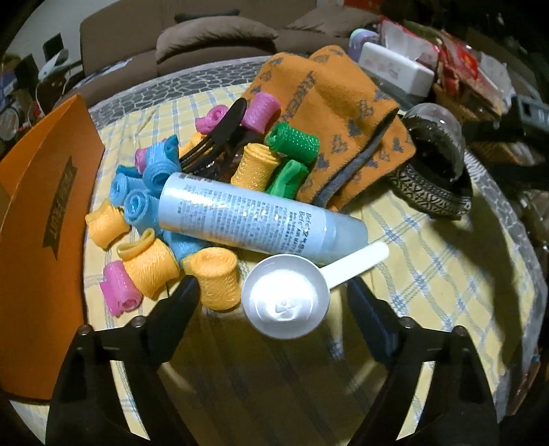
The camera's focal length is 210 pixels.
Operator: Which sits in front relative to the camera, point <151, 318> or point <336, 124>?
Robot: point <151, 318>
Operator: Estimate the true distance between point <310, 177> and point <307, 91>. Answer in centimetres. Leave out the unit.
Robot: 7.0
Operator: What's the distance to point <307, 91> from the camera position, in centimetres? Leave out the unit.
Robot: 14.1
